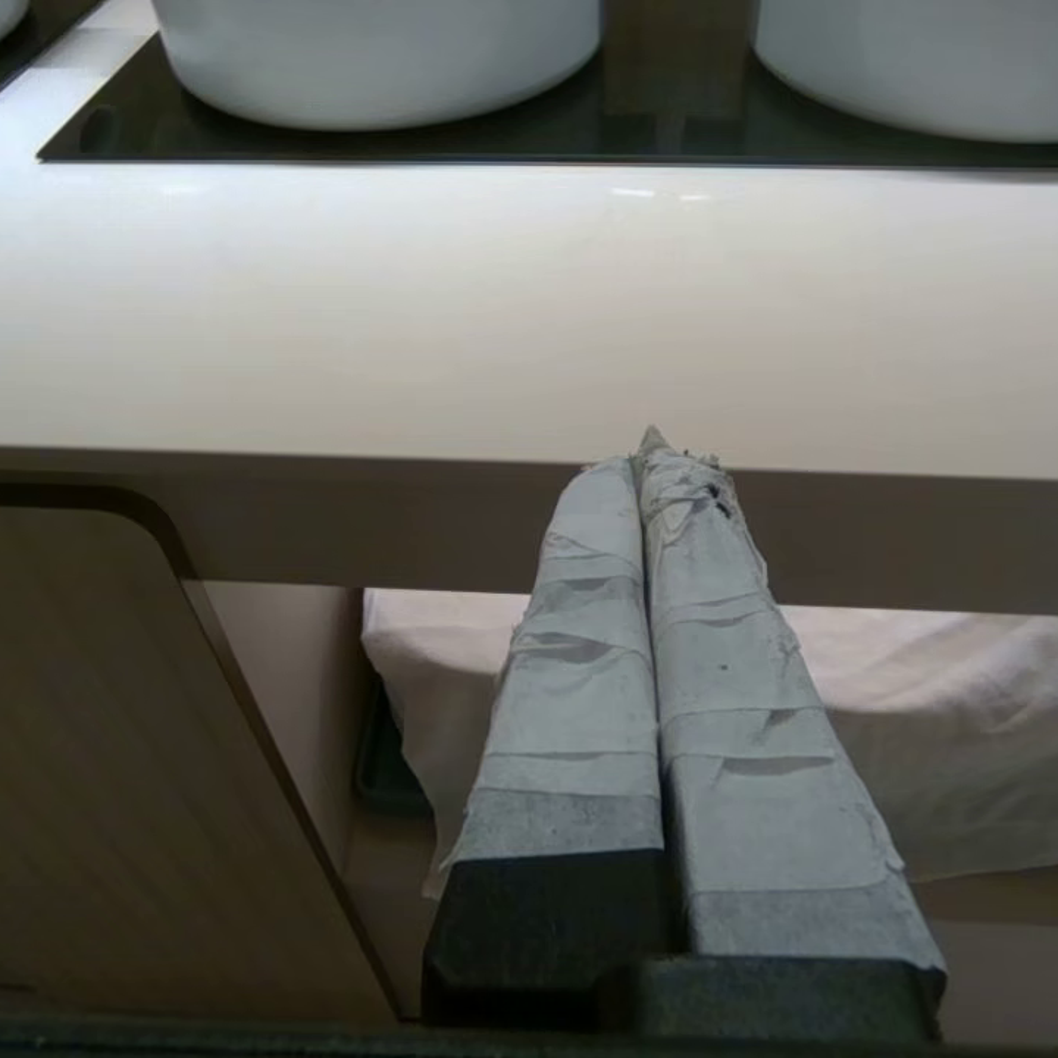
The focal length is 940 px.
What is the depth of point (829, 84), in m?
0.596
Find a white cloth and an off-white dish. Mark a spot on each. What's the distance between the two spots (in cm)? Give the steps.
White cloth: pixel (1057, 736), depth ≈ 67.5 cm
Off-white dish: pixel (304, 63), depth ≈ 57.0 cm
Offset across the image ≈ 67.3 cm
Depth offset = 67.5 - 57.0 = 10.5 cm
Straight-line distance = √(offset across the image² + depth offset²) = √(67.3² + 10.5²) = 68.1 cm
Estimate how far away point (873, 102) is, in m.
0.581
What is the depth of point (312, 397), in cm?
42.5
